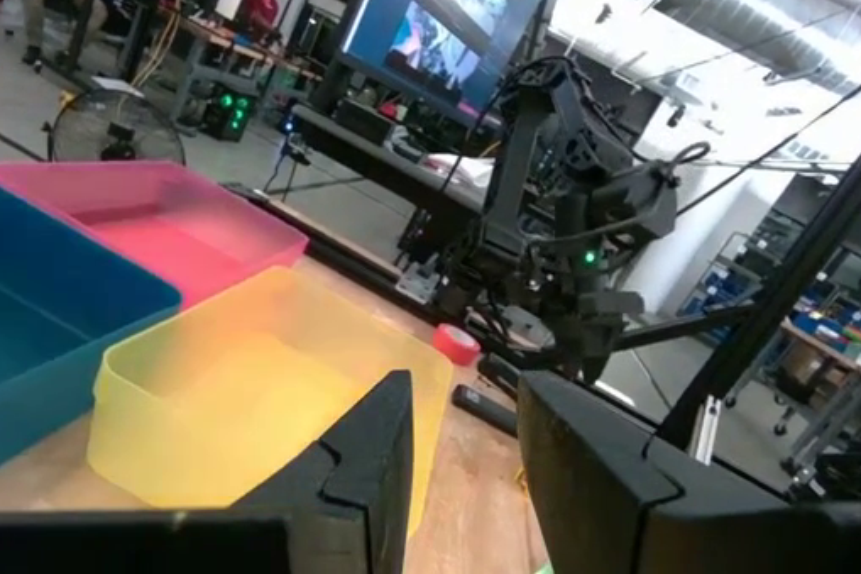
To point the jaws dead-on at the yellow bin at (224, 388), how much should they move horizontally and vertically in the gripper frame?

left 15.0 cm, down 15.2 cm

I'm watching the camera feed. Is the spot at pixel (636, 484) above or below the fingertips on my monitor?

below

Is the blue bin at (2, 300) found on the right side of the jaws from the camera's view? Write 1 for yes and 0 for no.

0

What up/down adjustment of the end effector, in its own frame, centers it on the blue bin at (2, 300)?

down 7.8 cm

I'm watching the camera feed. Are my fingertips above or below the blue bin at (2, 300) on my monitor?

below

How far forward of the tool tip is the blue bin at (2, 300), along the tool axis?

25.3 cm

